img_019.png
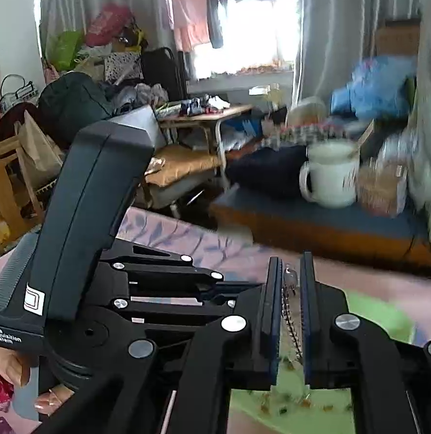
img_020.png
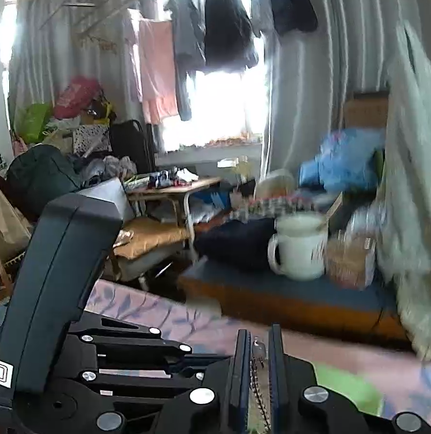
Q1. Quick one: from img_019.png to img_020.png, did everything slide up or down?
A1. Down.

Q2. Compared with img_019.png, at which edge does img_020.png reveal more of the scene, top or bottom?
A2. Top.

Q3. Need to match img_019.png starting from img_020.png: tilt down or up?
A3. Down.

